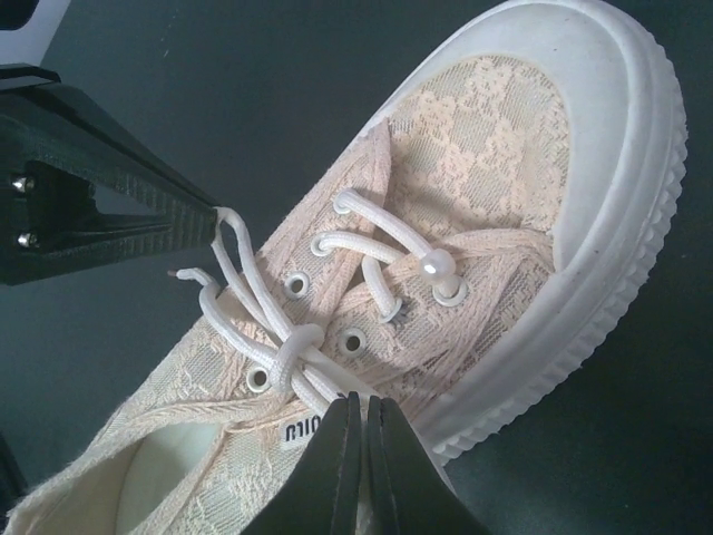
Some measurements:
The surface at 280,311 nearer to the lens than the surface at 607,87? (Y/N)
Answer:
N.
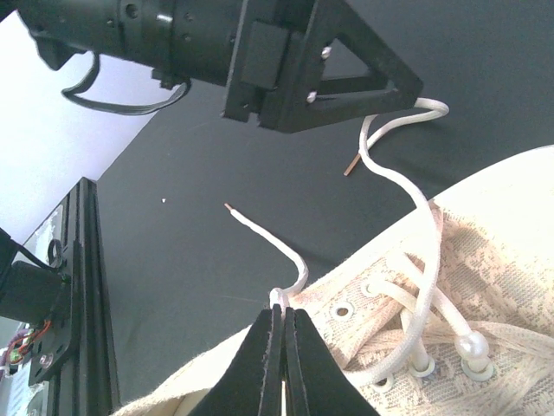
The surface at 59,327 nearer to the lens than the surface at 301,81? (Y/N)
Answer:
N.
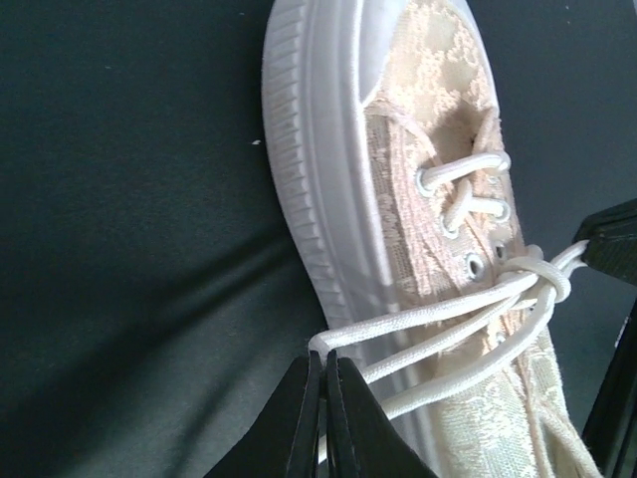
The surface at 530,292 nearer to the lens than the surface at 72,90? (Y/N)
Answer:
N.
